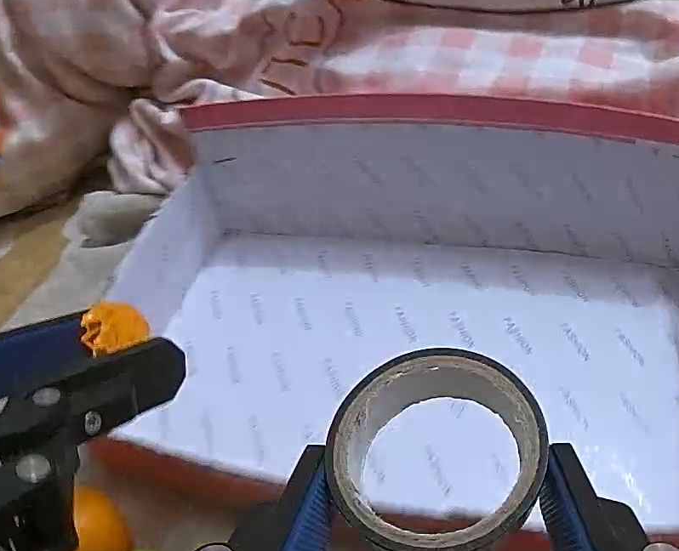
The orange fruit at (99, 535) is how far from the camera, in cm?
I'd say 17.5 cm.
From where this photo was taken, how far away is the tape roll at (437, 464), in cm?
It's 19.4 cm away.
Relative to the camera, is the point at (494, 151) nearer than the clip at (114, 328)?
No
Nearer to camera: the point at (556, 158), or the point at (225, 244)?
the point at (556, 158)
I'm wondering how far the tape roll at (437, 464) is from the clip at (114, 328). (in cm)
roughly 13.1 cm
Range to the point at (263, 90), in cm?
I'd estimate 32.3 cm.
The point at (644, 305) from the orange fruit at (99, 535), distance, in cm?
Roughly 26.9 cm.
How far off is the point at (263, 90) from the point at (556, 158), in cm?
They're about 19.3 cm apart.
